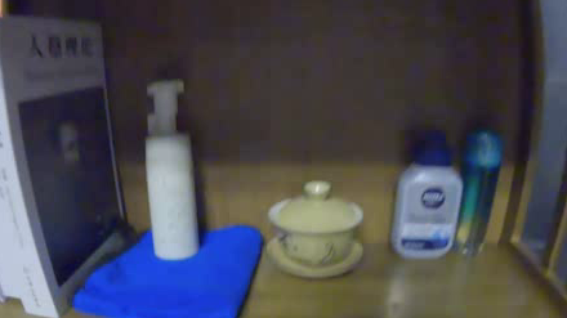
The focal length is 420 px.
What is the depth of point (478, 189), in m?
0.368
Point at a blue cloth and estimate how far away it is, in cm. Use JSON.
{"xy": [142, 290], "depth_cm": 32.4}
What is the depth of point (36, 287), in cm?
30.8
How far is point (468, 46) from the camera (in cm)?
33.5
